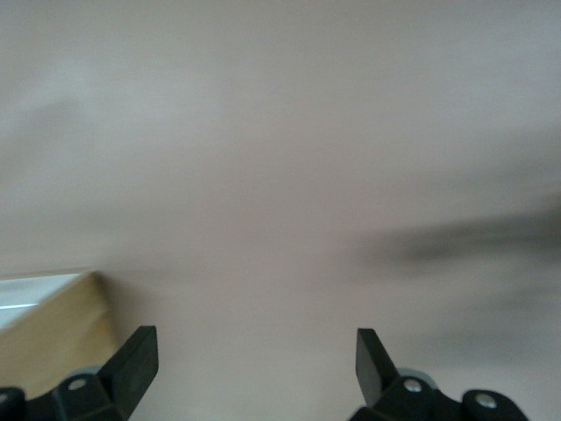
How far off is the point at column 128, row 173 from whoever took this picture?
50.8 centimeters
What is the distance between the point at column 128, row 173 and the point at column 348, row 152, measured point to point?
32.7 centimeters
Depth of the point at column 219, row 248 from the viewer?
52.8 centimeters
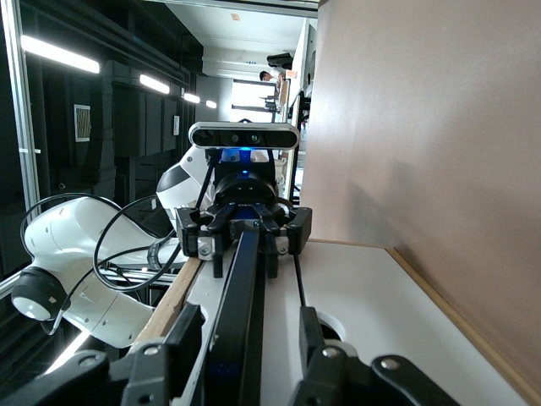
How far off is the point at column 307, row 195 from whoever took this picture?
114.8 centimeters
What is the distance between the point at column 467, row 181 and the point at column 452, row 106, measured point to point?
7.0 centimeters
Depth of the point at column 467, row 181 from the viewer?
23.8 centimeters
